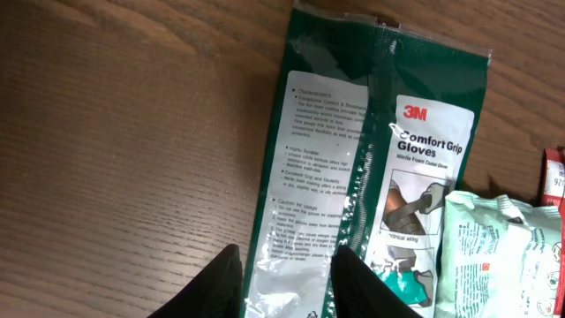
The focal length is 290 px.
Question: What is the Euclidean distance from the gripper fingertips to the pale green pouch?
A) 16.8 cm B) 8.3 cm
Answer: A

